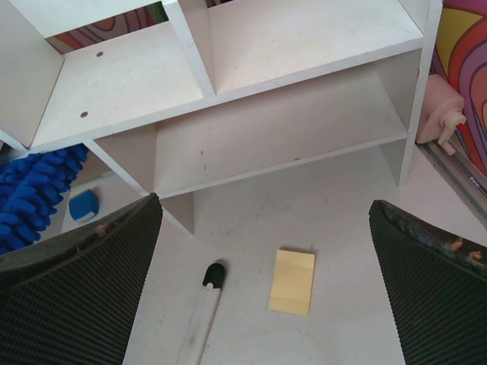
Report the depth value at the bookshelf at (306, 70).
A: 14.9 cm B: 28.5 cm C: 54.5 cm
B
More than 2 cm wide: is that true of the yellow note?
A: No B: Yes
B
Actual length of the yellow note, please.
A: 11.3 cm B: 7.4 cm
B
